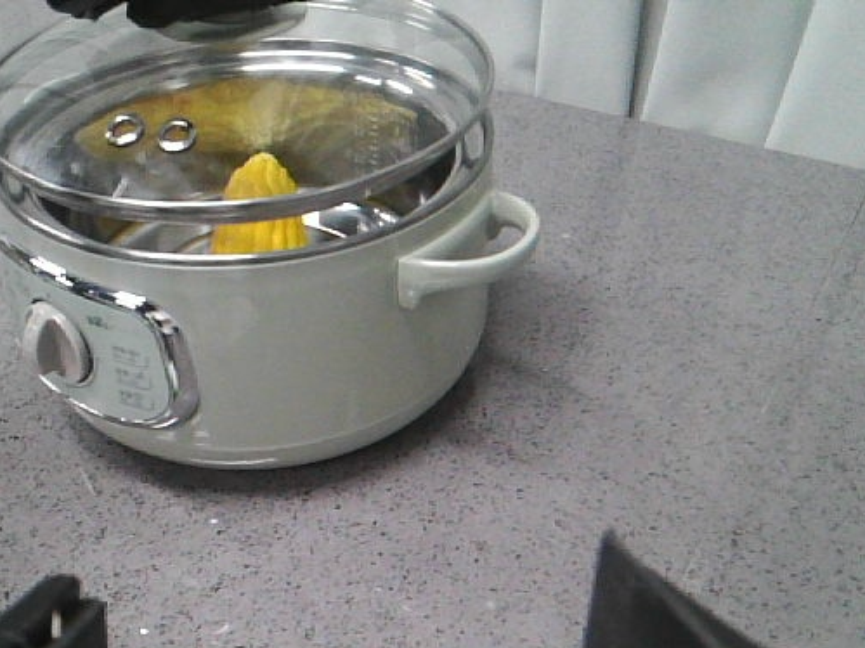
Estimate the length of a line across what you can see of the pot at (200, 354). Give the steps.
Real size ≈ 22.2 cm
Opposite edges: (13, 263), (522, 200)
Size in the image = √((522 − 13)² + (263 − 200)²) = 513 px
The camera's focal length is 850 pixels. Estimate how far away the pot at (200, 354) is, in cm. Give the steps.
Distance from the camera = focal length × real size ÷ size in the image = 850 × 22.2 ÷ 513 = 36.8 cm
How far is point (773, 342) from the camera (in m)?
0.489
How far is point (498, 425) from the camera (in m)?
0.446
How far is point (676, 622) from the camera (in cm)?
9.3
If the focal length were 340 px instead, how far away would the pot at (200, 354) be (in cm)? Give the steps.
Distance from the camera = focal length × real size ÷ size in the image = 340 × 22.2 ÷ 513 = 14.7 cm
